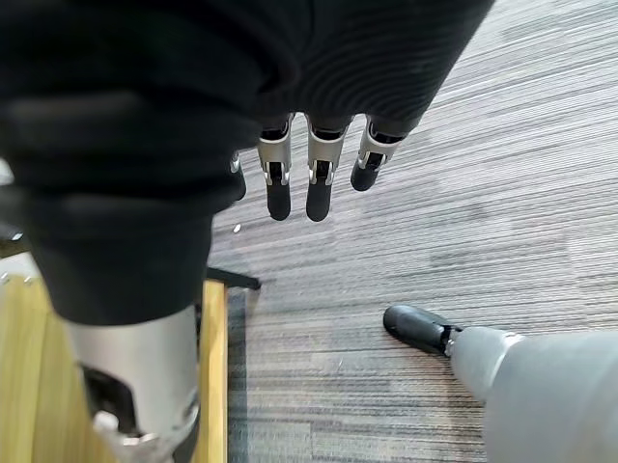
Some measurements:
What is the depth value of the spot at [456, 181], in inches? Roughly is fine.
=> ~21 in.
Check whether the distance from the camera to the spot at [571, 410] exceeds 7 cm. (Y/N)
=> Y.
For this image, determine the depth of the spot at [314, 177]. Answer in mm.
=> ~153 mm.
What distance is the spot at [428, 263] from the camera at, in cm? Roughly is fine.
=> ~53 cm.
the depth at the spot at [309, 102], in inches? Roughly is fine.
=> ~3 in.
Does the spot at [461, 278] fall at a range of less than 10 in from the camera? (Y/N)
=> N.
